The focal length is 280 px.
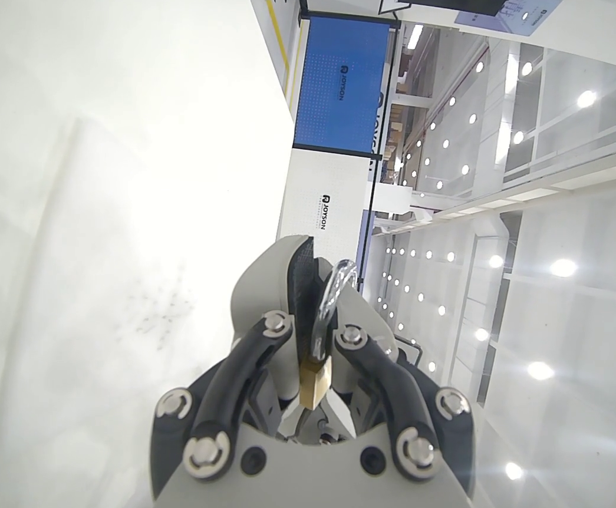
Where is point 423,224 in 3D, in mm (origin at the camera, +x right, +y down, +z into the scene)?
(2546, -658, 6130)

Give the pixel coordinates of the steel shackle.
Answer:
[336, 288]

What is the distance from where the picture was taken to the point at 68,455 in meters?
0.193

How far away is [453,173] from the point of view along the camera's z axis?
5.503 meters

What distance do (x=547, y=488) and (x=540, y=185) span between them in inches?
161.57

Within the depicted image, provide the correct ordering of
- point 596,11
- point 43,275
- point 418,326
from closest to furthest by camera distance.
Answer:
point 43,275, point 596,11, point 418,326

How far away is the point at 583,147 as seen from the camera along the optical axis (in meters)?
3.273

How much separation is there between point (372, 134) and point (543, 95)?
301.3 centimetres

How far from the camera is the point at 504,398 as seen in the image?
13.492 feet

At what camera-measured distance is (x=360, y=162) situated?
3098mm

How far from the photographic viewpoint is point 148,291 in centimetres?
26.0

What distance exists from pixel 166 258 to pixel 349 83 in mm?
3399

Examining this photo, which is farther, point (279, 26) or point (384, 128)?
point (384, 128)

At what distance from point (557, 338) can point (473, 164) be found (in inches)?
127.25

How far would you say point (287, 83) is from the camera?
3.062 m

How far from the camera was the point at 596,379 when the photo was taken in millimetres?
2959

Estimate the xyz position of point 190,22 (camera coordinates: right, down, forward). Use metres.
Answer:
(-0.101, -0.200, 0.244)

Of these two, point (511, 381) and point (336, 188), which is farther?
point (511, 381)
